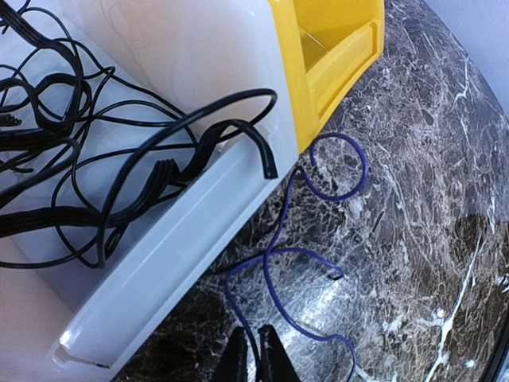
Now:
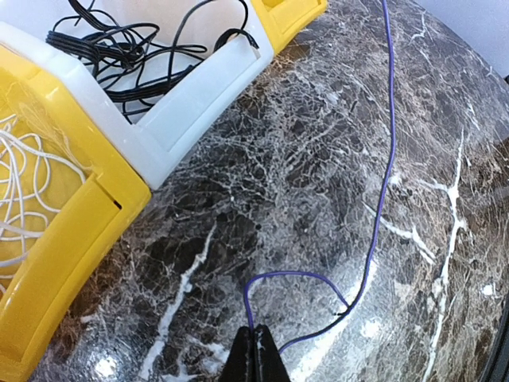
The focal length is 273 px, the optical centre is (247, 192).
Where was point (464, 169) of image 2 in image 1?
[466, 293]
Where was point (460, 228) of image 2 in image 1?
[439, 364]
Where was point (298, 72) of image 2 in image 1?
[320, 159]
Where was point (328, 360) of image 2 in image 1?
out of view
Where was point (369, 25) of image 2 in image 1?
[415, 77]
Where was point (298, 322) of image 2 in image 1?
out of view
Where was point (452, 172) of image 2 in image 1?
[454, 300]
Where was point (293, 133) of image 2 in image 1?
[293, 272]
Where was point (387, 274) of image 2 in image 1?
out of view
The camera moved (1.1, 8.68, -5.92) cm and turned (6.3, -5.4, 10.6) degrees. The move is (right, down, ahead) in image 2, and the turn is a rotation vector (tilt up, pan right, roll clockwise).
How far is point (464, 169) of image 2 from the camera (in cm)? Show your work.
Same point in image 1: (466, 293)
Lens distortion: too large to triangulate
Depth: about 20.1 cm
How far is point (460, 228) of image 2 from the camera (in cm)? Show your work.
Same point in image 1: (439, 364)
Lens distortion: too large to triangulate
Depth: about 17.4 cm
